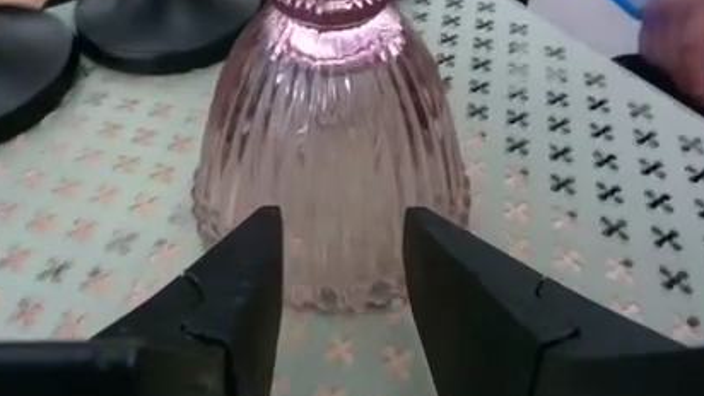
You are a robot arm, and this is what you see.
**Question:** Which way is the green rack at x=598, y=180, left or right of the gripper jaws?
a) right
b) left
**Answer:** a)

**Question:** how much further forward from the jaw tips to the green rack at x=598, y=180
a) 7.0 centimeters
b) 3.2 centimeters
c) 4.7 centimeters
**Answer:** b)

